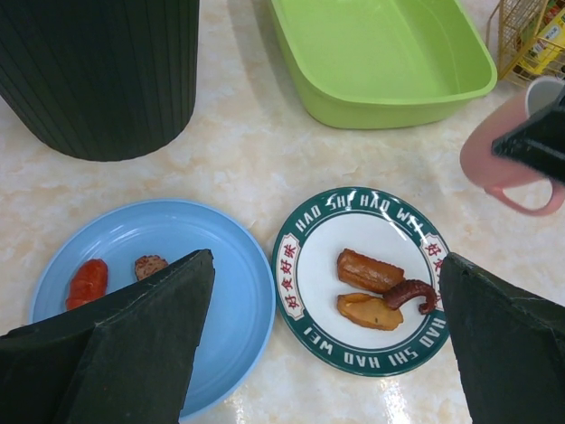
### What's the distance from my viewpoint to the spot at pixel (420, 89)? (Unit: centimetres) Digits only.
55.8

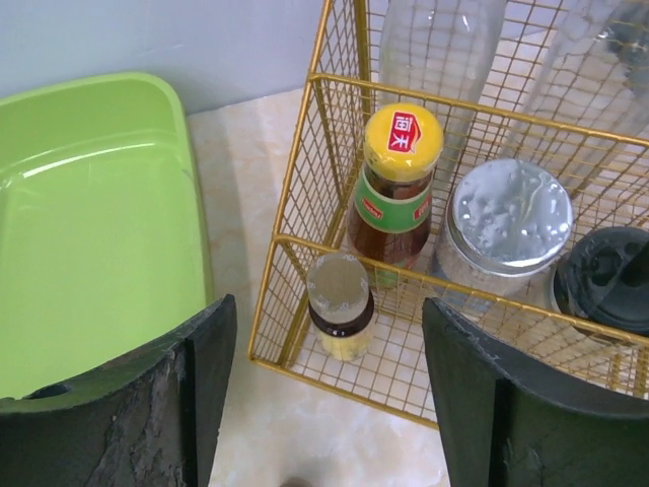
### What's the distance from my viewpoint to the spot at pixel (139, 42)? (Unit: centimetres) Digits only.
39.8

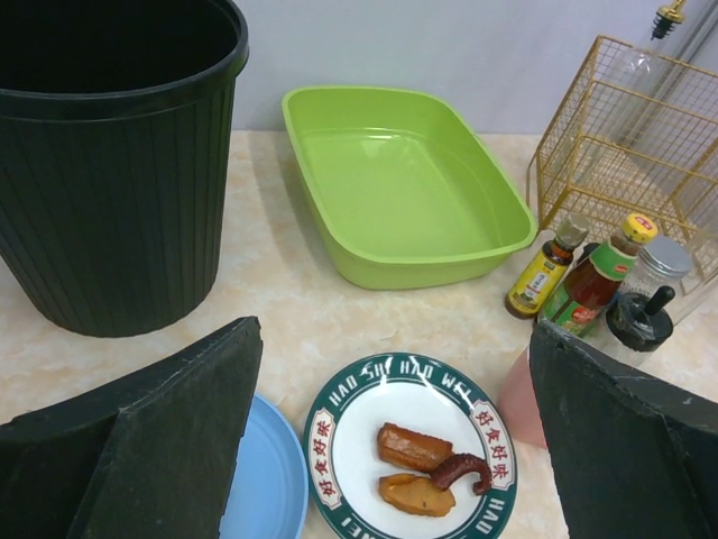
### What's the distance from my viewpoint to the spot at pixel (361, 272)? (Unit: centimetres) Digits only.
54.0

